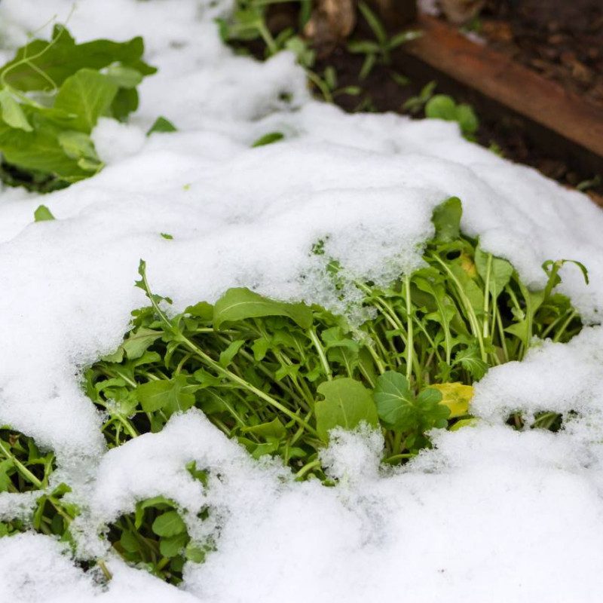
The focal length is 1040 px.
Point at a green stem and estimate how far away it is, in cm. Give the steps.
Position in the image: (409, 331)
Opposite edges: (407, 274), (409, 382)
Apparent span = sqrt((409 - 407)^2 + (382 - 274)^2) = 108 px
True span: about 7.9 cm
Depth = focal length * true span / apparent span = 1040 * 7.9 / 108 = 76.1 cm
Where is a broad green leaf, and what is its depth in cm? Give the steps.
Position in the image: (256, 308)
Opposite edges: (214, 305), (311, 313)
Apparent span = sqrt((311 - 214)^2 + (313 - 305)^2) = 97 px
True span: about 6.9 cm
Depth = focal length * true span / apparent span = 1040 * 6.9 / 97 = 74.0 cm
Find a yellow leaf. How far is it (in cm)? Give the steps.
Position in the image: (455, 397)
Opposite edges: (438, 383), (468, 411)
Apparent span = sqrt((468 - 438)^2 + (411 - 383)^2) = 41 px
True span: about 3.0 cm
Depth = focal length * true span / apparent span = 1040 * 3.0 / 41 = 76.1 cm
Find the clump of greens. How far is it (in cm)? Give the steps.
Position in the image: (334, 356)
Opposite edges: (93, 397), (575, 310)
Apparent span = sqrt((575 - 93)^2 + (397 - 310)^2) = 490 px
True span: about 36.0 cm
Depth = focal length * true span / apparent span = 1040 * 36.0 / 490 = 76.4 cm
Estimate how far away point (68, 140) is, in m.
0.989
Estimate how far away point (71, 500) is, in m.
0.704
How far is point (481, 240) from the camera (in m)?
0.844
